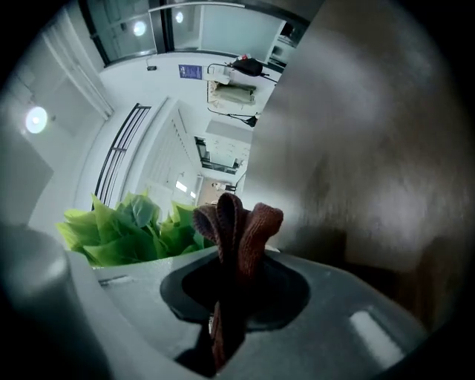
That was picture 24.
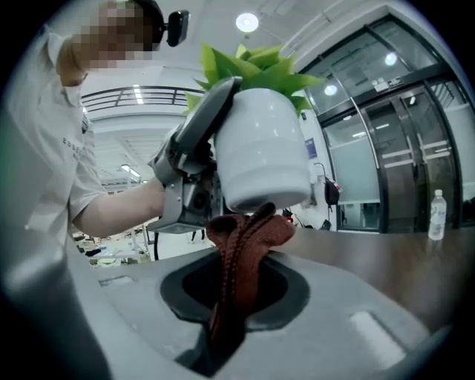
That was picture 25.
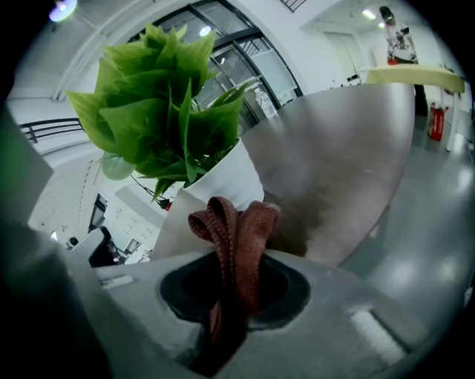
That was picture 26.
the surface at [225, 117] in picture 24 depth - 7.5 feet
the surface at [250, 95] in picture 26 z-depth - 7.0 feet
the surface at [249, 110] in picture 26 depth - 7.5 feet
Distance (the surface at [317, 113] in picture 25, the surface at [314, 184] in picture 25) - 5.5 feet
